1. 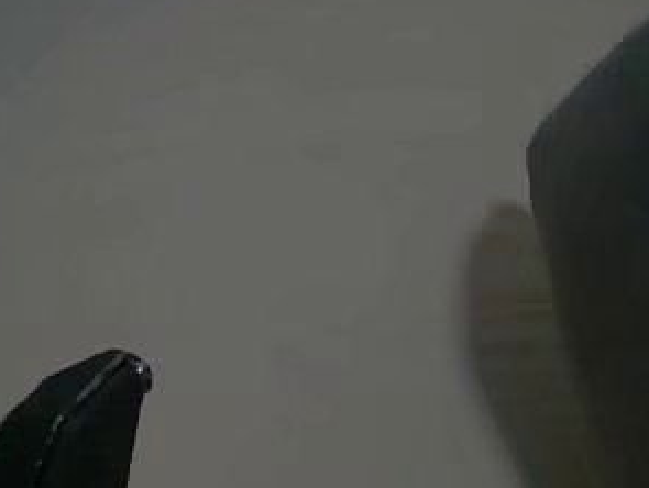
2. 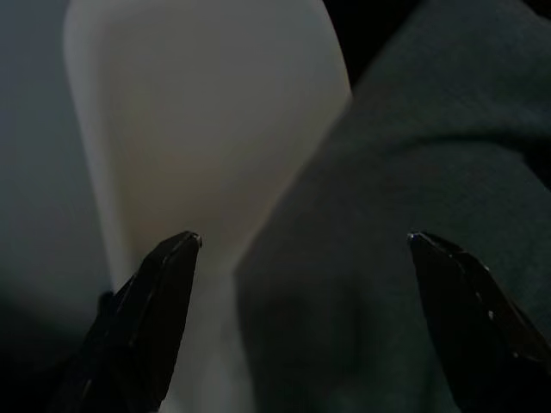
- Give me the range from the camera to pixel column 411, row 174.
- 0.173 m
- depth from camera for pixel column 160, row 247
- 0.096 m
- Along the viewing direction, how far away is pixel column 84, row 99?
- 0.225 m
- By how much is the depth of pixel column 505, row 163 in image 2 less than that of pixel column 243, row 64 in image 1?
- 0.608 m
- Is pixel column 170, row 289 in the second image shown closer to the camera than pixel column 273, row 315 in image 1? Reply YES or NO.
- YES
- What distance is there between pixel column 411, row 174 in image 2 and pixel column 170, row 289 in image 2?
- 0.132 m
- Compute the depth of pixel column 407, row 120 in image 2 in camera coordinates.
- 0.174 m
